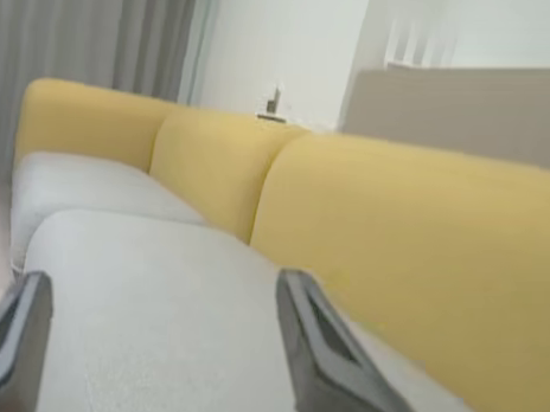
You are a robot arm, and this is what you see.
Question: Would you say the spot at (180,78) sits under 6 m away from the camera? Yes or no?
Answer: yes

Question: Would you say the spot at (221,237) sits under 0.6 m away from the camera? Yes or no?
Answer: no

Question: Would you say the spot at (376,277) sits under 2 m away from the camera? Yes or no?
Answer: yes

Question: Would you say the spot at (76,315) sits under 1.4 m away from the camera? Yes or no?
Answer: yes

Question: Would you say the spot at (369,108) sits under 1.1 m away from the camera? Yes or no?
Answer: no

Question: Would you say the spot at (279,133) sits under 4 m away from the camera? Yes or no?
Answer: yes

